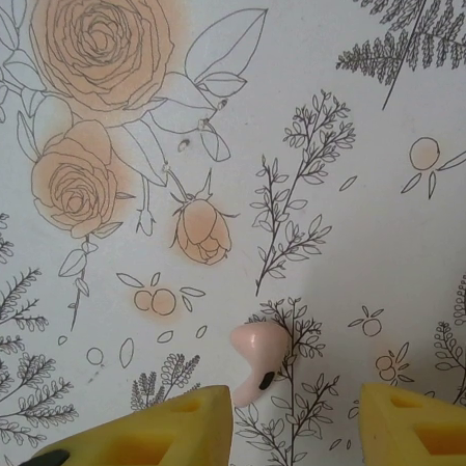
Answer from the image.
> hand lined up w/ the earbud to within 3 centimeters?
yep
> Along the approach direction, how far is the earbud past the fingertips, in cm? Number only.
2.5
